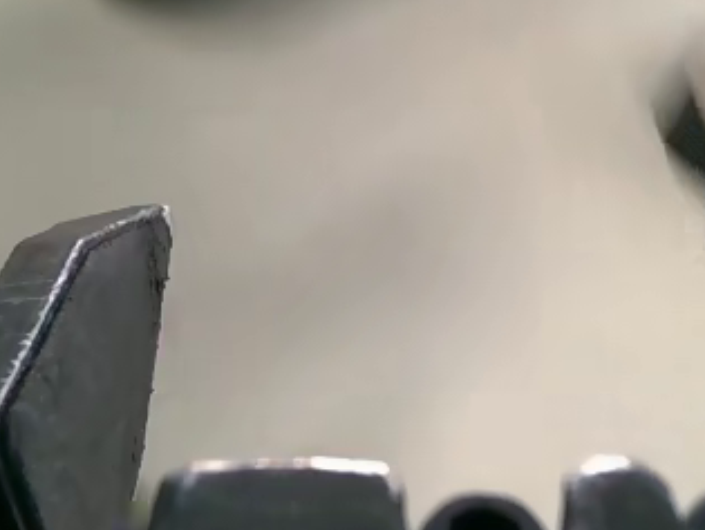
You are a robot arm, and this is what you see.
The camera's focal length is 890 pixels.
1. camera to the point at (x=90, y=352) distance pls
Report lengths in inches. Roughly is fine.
The point at (x=90, y=352) sits about 3 in away.
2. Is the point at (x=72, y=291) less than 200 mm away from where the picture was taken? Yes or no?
yes
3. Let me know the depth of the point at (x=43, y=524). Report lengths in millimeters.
64 mm from the camera.
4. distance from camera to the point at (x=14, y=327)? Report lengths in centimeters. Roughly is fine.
7 cm.
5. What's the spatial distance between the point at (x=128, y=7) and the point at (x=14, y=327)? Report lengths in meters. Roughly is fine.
It comes to 0.16 m.
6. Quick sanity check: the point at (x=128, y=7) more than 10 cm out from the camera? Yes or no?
yes
